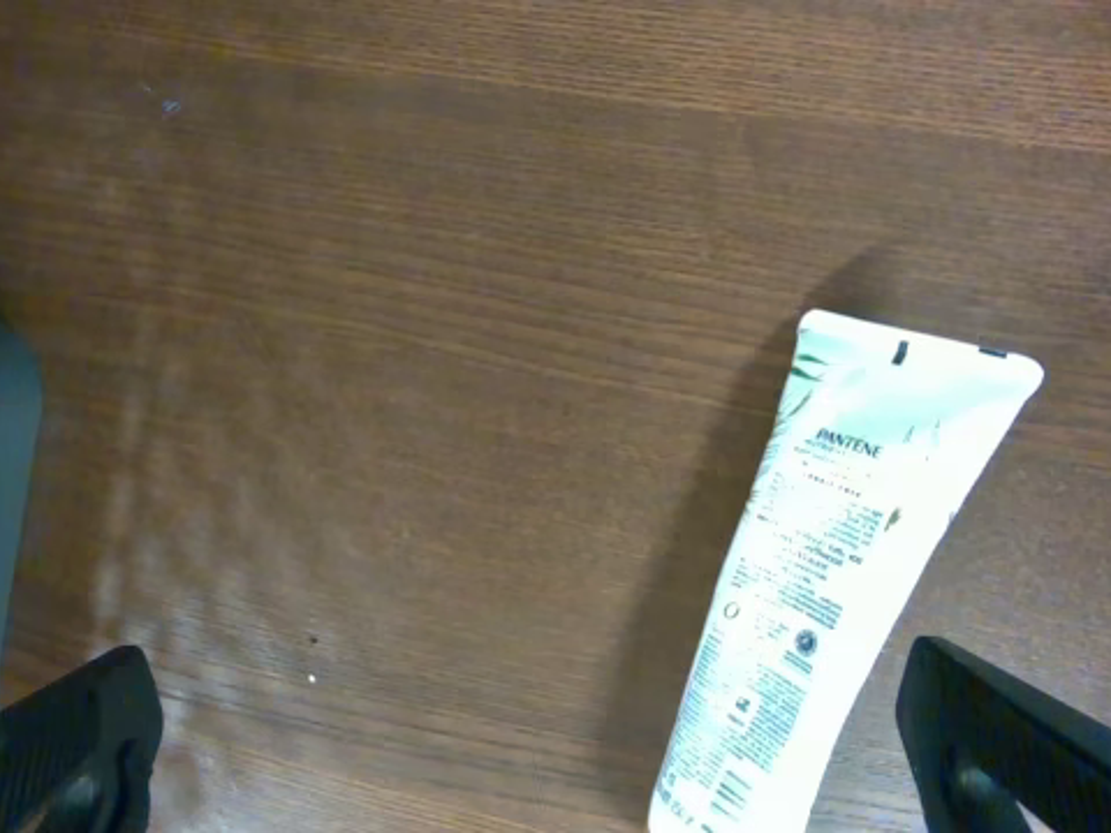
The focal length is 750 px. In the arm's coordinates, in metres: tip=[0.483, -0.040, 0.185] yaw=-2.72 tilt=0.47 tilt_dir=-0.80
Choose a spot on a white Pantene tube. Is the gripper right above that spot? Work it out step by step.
White Pantene tube: pixel (899, 403)
Where the gripper would land: (617, 497)
Error right in the image ≈ 0.088 m
Error up in the image ≈ 0.036 m
Image right, in the arm's axes = (cos(yaw), sin(yaw)) = (cos(-2.72), sin(-2.72)) = (-0.912, -0.409)
Image up, in the arm's axes = (-sin(yaw), cos(yaw)) = (0.409, -0.912)
Move = error right × image right + error up × image up = 0.088 × (-0.912, -0.409) + 0.036 × (0.409, -0.912) = (-0.066, -0.069) m
New position = tip + move = (0.483, -0.040) + (-0.066, -0.069) = (0.417, -0.109) m
Distance to move = √((-0.066)² + (-0.069)²) = 0.095 m
Lined up (within 0.02 m)? 0.095 ≥ 0.02, so no
